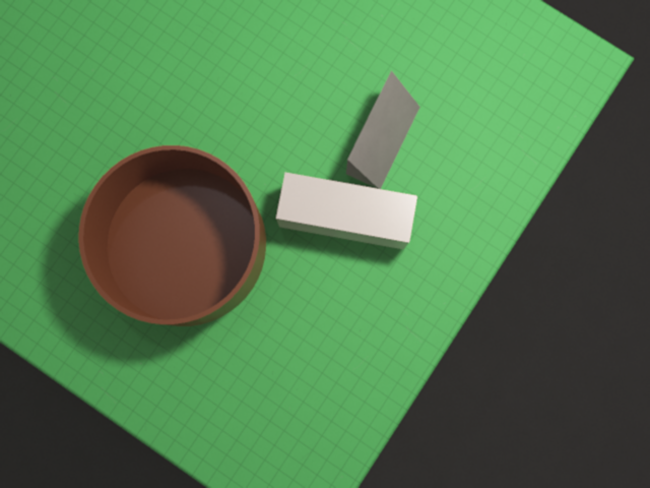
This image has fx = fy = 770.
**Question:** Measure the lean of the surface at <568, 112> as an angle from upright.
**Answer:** 90 deg.

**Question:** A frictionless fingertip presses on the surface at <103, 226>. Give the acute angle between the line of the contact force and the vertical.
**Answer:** 90 deg.

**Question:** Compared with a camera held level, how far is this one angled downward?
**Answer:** 82 deg.

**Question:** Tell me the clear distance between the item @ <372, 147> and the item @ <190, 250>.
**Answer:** 9 centimeters.

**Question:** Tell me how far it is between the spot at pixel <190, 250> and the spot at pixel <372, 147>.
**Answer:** 19 centimeters.

